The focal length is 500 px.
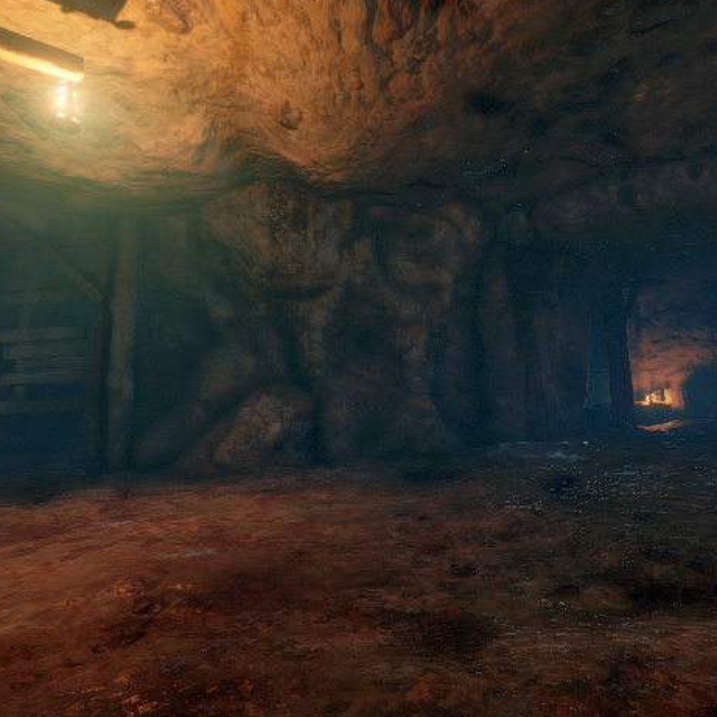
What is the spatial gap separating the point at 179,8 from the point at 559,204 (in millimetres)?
7761

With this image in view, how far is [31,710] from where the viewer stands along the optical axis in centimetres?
199

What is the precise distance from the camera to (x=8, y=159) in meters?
6.82

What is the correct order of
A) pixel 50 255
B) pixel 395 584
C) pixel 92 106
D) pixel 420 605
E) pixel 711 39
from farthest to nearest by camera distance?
pixel 50 255 → pixel 92 106 → pixel 711 39 → pixel 395 584 → pixel 420 605

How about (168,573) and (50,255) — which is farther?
(50,255)

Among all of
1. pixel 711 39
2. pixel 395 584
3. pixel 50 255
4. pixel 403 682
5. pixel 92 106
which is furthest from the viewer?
pixel 50 255

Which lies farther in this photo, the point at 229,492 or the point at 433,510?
the point at 229,492

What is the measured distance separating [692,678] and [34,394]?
12808 millimetres

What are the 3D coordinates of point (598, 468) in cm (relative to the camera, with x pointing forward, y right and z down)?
(683, 341, 155)

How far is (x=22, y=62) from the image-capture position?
4.38 m

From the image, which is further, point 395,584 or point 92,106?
point 92,106

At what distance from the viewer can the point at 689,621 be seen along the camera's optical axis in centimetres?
223

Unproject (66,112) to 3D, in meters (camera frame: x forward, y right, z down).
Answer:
(4.45, -2.49, -2.14)

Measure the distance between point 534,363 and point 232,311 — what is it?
6728mm

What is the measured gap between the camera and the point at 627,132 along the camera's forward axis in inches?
295

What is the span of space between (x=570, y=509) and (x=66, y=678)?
343cm

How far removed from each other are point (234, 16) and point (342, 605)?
18.4 ft

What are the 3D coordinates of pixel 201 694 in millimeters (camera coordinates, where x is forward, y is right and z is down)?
(1933, -545, 1191)

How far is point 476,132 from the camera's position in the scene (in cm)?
663

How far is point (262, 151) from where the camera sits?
291 inches

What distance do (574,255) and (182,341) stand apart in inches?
374

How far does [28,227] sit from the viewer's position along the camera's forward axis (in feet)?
34.5

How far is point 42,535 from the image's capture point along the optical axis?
4745mm
